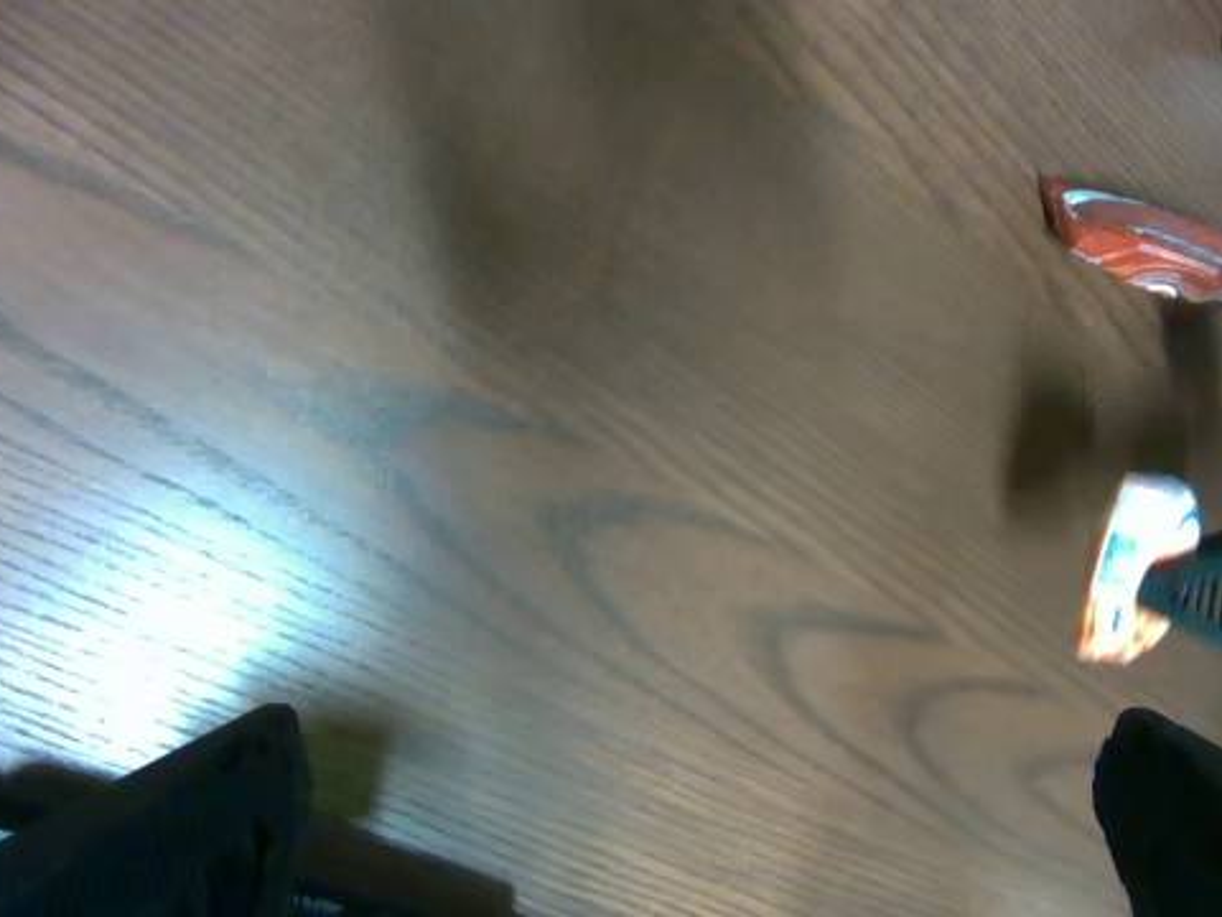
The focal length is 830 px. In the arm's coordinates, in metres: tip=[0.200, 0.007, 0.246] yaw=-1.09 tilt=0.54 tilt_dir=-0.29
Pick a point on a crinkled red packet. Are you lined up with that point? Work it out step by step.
Crinkled red packet: at (1144, 243)
Going straight down, the gripper lands at: (449, 495)
Gap right in the image ≈ 0.346 m
Gap up in the image ≈ 0.122 m
Image right, in the arm's axes = (cos(yaw), sin(yaw)) = (cos(-1.09), sin(-1.09)) = (0.462, -0.887)
Image up, in the arm's axes = (-sin(yaw), cos(yaw)) = (0.887, 0.462)
Move = gap right × image right + gap up × image up = 0.346 × (0.462, -0.887) + 0.122 × (0.887, 0.462) = (0.268, -0.251) m
New position = tip + move = (0.200, 0.007) + (0.268, -0.251) = (0.468, -0.244) m
Length of the move = √(0.268² + (-0.251)²) = 0.367 m
Lined up (within 0.02 m)? 0.367 ≥ 0.02, so no
